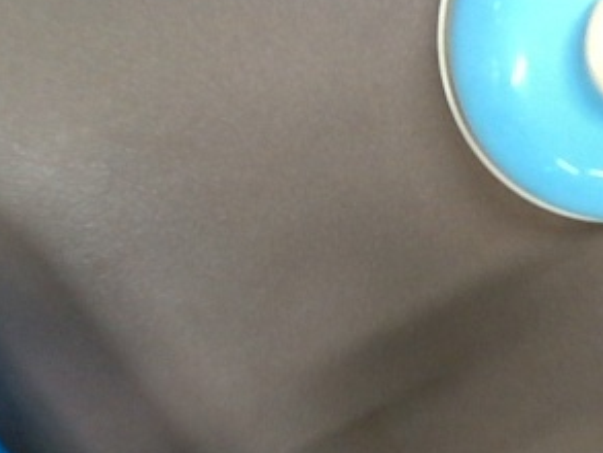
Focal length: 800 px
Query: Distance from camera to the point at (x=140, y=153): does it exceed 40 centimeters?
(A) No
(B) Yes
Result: A
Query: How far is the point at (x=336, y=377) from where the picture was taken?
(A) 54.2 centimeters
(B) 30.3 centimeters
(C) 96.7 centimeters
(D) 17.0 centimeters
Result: D
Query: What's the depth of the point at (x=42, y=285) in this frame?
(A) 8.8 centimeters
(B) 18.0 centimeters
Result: B
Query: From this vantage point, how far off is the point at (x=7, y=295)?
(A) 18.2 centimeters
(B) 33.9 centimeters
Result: A
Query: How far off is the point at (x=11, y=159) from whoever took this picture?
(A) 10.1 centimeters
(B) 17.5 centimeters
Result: B
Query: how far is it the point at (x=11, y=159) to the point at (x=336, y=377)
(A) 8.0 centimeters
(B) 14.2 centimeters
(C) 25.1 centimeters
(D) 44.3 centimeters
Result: A
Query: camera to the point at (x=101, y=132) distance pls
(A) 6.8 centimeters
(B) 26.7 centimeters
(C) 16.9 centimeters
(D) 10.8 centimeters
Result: C
